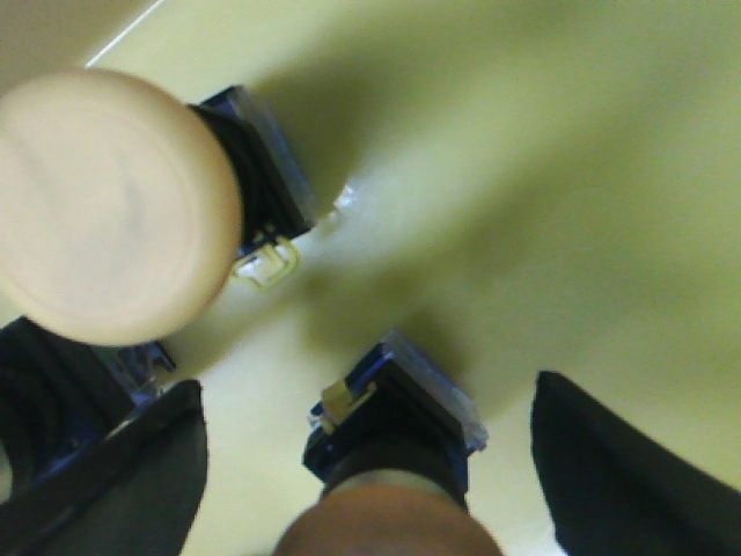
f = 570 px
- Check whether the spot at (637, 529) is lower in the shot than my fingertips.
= yes
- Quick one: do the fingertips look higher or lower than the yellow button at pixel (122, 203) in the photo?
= lower
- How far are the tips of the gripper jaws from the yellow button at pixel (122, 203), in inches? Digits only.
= 3
